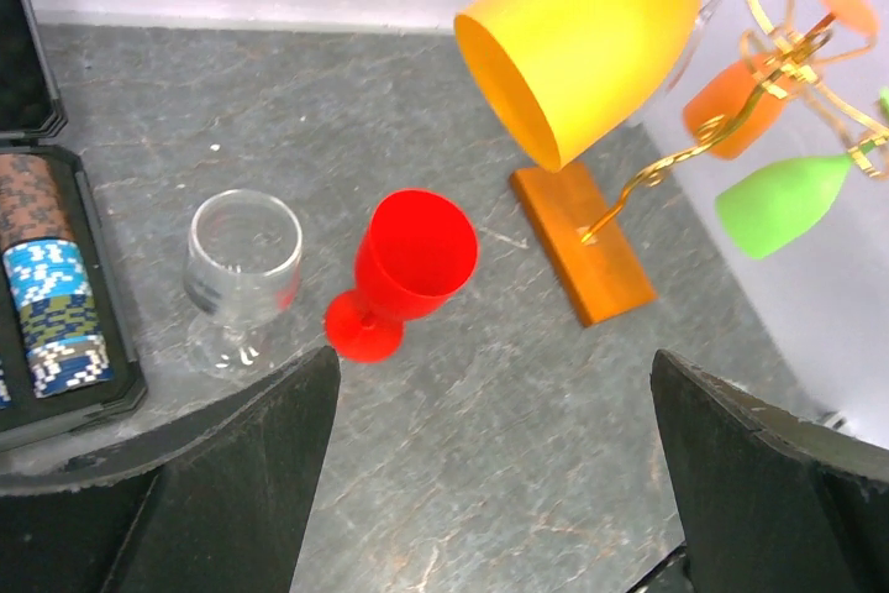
If the camera image were mistakenly flipped horizontally, would the red cup appear to the left or right of the gripper?
A) left B) right
B
Gust hitting the case at 16,104 on its outward-facing side: would it move left or right in the photo?
A) left B) right
B
